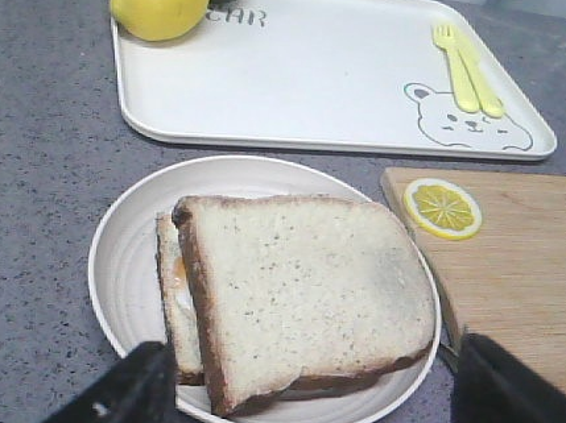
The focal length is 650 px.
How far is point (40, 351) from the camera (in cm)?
31.7
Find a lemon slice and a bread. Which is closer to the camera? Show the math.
Lemon slice: pixel (438, 204), depth ≈ 45.5 cm
Bread: pixel (309, 286), depth ≈ 33.1 cm
Compare the depths: 33.1 < 45.5
Closer to the camera: bread
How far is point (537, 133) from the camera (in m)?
0.579
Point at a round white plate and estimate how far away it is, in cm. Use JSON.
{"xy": [122, 256], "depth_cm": 36.0}
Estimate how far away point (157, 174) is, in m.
0.385
